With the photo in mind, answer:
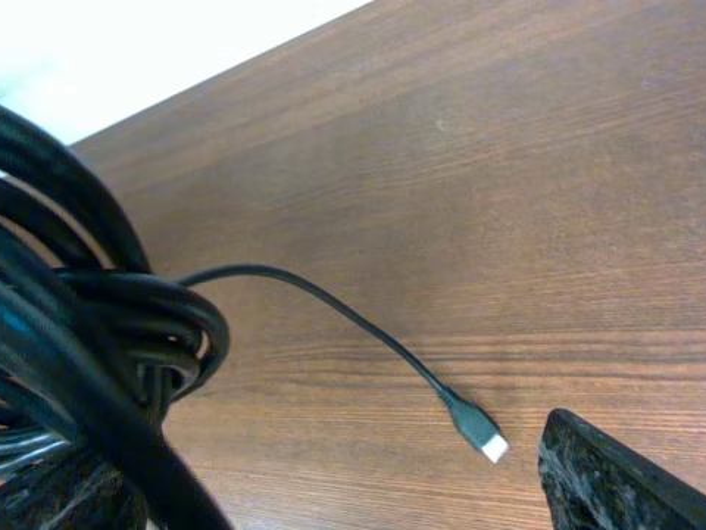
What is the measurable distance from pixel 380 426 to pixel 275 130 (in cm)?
34.4

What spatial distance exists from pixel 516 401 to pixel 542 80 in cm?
25.2

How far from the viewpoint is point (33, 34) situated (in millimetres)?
601

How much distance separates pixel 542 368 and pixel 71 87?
2.387 feet

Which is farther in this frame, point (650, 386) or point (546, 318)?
point (546, 318)

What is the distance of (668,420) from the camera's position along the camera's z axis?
0.864 feet

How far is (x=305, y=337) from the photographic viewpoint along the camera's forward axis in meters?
0.41

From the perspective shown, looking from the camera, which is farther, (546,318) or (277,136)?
(277,136)

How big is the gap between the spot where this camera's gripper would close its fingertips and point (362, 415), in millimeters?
278

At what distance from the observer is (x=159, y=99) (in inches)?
27.65

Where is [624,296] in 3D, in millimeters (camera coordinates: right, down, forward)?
(170, 20, 297)

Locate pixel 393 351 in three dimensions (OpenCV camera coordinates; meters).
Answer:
(0.031, 0.066, 0.366)

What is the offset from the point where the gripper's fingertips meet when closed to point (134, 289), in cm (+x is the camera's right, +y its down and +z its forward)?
(-4.4, -3.0, 0.1)

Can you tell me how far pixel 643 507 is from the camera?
0.06m

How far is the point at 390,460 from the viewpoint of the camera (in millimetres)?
339

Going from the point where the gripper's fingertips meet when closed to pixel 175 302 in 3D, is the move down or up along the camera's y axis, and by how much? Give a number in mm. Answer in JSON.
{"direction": "up", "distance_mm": 26}

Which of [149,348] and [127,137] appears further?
[127,137]

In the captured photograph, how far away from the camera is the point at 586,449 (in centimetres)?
7.6

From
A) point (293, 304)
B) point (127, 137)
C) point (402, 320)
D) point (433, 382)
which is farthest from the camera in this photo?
point (127, 137)

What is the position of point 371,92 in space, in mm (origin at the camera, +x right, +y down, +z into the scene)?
(19, -173, 477)

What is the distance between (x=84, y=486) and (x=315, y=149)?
450 millimetres

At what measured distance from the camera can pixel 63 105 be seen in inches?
28.58

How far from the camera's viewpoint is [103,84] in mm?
679

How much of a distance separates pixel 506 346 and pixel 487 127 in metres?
0.18

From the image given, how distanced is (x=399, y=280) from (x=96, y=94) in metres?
0.58

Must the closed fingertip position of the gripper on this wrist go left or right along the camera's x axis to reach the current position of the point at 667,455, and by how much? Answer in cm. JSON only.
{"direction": "right", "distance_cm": 17.2}

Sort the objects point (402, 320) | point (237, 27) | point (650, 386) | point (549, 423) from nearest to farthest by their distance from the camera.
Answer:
point (549, 423)
point (650, 386)
point (402, 320)
point (237, 27)
